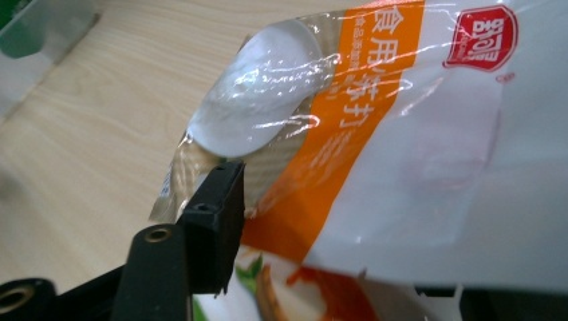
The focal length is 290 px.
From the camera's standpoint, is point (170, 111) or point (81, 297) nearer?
point (81, 297)

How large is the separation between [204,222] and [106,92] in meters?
0.26

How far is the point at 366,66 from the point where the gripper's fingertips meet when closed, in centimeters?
5.4

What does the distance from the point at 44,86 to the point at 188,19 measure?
0.17 meters

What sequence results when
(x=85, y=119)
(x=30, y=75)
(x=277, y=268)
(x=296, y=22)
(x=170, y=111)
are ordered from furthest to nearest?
(x=30, y=75) → (x=85, y=119) → (x=170, y=111) → (x=296, y=22) → (x=277, y=268)

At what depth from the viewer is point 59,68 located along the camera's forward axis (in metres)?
0.31

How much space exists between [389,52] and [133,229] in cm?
18.3

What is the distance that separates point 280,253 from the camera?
0.285 ft

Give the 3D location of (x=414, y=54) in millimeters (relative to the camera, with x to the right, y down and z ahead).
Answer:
(51, -42, 113)

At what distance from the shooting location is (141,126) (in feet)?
0.76

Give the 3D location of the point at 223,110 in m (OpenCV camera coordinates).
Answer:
(-0.034, -0.028, 0.162)

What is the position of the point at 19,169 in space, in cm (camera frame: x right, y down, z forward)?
(-23.6, 0.8, 25.9)

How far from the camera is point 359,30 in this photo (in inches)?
5.47

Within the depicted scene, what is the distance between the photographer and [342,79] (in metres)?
0.13

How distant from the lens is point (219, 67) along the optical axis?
0.766 feet

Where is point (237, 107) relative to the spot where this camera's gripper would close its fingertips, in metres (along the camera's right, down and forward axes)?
(-0.034, -0.035, 0.045)

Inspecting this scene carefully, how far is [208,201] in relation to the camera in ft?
0.24

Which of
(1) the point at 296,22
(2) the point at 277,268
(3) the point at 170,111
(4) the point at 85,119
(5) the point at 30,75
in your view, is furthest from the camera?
(5) the point at 30,75

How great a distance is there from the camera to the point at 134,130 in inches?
9.15

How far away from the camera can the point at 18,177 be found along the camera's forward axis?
0.25m

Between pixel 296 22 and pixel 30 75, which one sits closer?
pixel 296 22

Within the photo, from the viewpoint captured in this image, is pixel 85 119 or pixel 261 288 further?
pixel 85 119

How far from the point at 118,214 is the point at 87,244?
2.8cm

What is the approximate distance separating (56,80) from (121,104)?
11.6 centimetres

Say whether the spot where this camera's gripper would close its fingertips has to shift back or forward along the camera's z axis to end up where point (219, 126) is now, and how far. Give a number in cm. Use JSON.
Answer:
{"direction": "forward", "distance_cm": 4.7}

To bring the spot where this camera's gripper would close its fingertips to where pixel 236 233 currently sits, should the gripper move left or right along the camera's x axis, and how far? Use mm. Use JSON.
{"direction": "left", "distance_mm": 22}

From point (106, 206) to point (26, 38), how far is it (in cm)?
21.1
